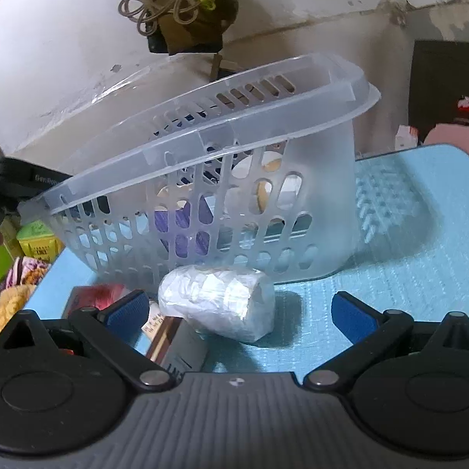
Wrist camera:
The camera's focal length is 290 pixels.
Input: Give your best guess for how wide the white plastic-wrapped roll is.
a: 8 cm b: 4 cm
Output: b: 4 cm
Input: What is the direct line distance between the pale blue mat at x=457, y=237 and the white plastic-wrapped roll at x=218, y=301?
a: 32 cm b: 18 cm
Output: b: 18 cm
